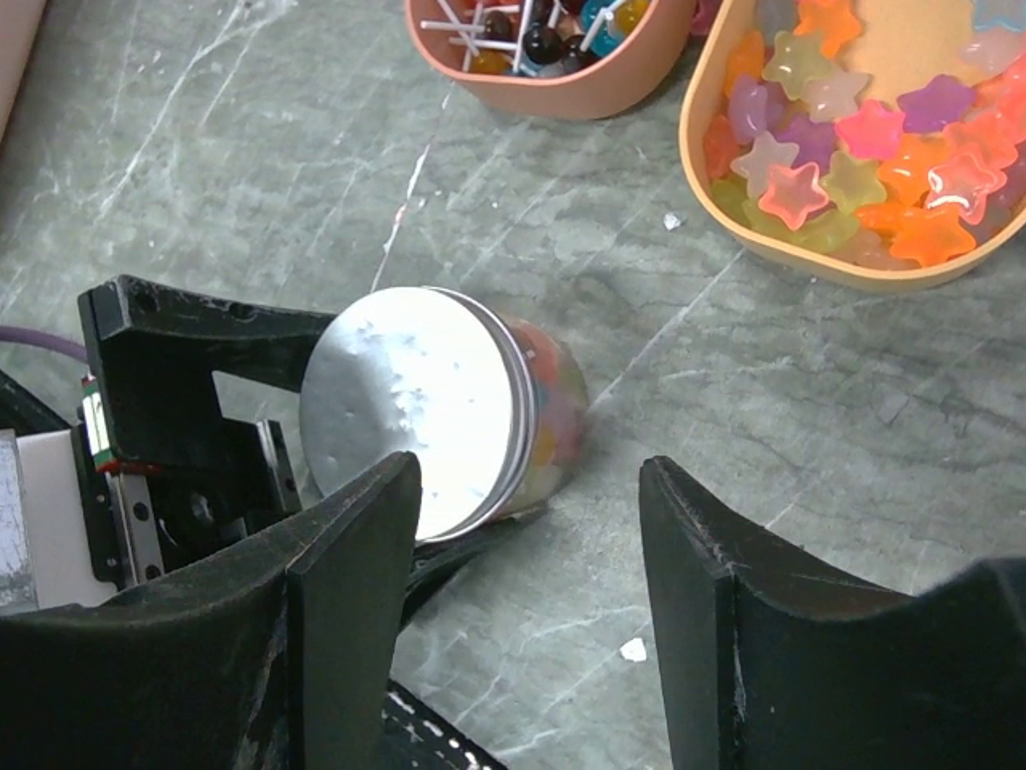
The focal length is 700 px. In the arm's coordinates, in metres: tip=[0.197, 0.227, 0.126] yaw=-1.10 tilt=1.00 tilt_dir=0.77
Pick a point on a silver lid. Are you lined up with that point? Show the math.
Silver lid: pixel (409, 376)
Where the gripper would land if it went straight down: (678, 449)
Error right in the image ≈ -0.067 m
Error up in the image ≈ 0.025 m
Image right, in the arm's axes = (cos(yaw), sin(yaw)) = (cos(-1.10), sin(-1.10)) = (0.454, -0.891)
Image up, in the arm's axes = (-sin(yaw), cos(yaw)) = (0.891, 0.454)
Move = error right × image right + error up × image up = -0.067 × (0.454, -0.891) + 0.025 × (0.891, 0.454) = (-0.008, 0.071) m
New position = tip + move = (0.197, 0.227) + (-0.008, 0.071) = (0.189, 0.298) m
Distance to move = √((-0.008)² + 0.071²) = 0.071 m
Lined up (within 0.02 m)? 0.071 ≥ 0.02, so no
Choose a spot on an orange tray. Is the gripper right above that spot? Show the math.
Orange tray: pixel (904, 47)
Where the gripper would land if it went straight down: (678, 449)
Error right in the image ≈ 0.080 m
Error up in the image ≈ 0.130 m
Image right, in the arm's axes = (cos(yaw), sin(yaw)) = (cos(-1.10), sin(-1.10)) = (0.454, -0.891)
Image up, in the arm's axes = (-sin(yaw), cos(yaw)) = (0.891, 0.454)
Move = error right × image right + error up × image up = 0.080 × (0.454, -0.891) + 0.130 × (0.891, 0.454) = (0.152, -0.012) m
New position = tip + move = (0.197, 0.227) + (0.152, -0.012) = (0.349, 0.215) m
Distance to move = √(0.152² + (-0.012)²) = 0.152 m
Lined up (within 0.02 m)? 0.152 ≥ 0.02, so no
